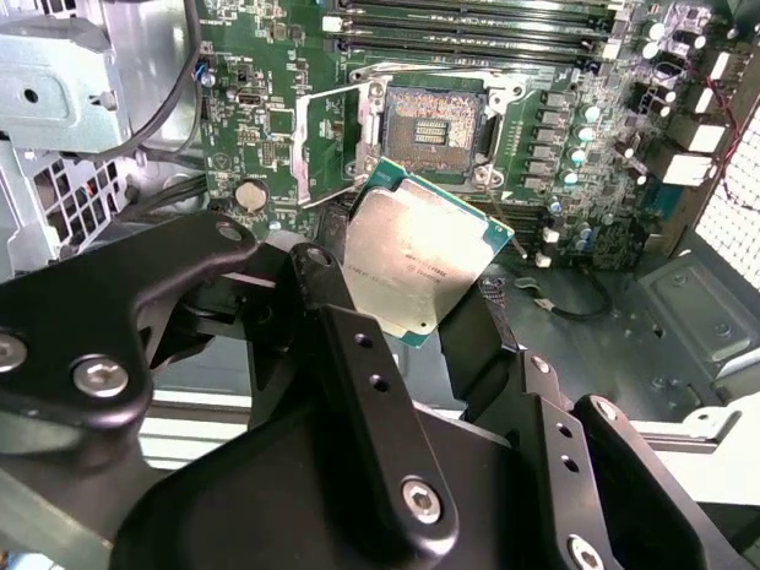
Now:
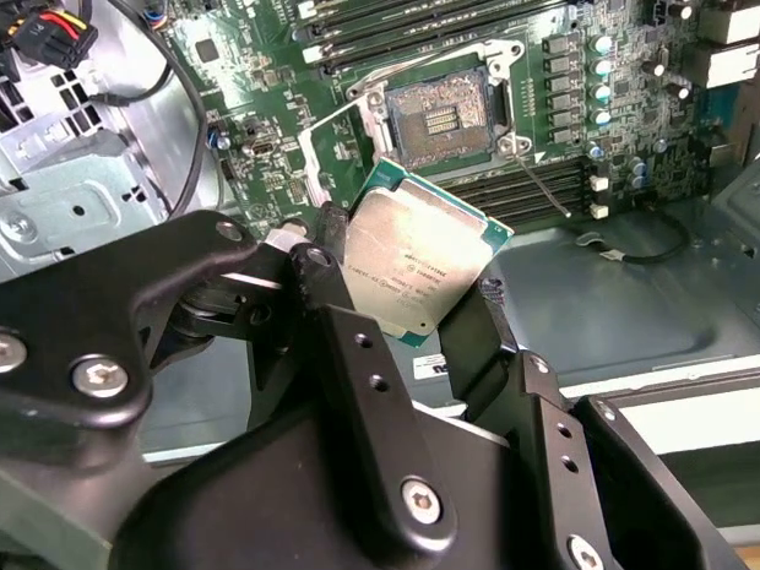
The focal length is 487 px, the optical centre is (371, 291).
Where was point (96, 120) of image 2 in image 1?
[70, 5]
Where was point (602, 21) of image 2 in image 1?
[596, 92]
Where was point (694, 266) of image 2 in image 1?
[608, 332]
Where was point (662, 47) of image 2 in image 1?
[636, 134]
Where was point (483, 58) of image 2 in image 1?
[487, 87]
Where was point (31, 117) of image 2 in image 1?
out of view
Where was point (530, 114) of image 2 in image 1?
[510, 153]
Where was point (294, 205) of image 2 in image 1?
[262, 167]
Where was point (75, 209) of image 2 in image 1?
[27, 92]
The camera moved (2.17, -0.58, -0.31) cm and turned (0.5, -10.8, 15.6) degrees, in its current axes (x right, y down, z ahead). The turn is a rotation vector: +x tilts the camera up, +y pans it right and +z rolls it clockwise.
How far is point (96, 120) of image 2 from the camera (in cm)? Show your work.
Match in image 1: (70, 5)
Lens distortion: small
Corrected for the turn = (70, 5) rotated by (-0.5, 10.8, -15.6) degrees = (129, 109)
Disparity in x = 129 - 96 = 33 px
Pixels from centre = 129 - 371 = -242 px
Depth = (focal length × move right - pixels from centre × move ahead) / disparity = (487 × 2.17 - (-242) × (-0.31)) / 33 = (1056.79 - 75.02) / 33 = 981.77 / 33 = 29.8 cm
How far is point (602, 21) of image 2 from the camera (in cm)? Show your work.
Match in image 1: (596, 92)
Lens distortion: small
Corrected for the turn = (596, 92) rotated by (-0.5, 10.8, -15.6) degrees = (646, 5)
Disparity in x = 646 - 602 = 44 px
Pixels from centre = 646 - 371 = 275 px
Depth = (focal length × move right - pixels from centre × move ahead) / disparity = (487 × 2.17 - 275 × (-0.31)) / 44 = (1056.79 - (-85.25)) / 44 = 1142.04 / 44 = 26.0 cm
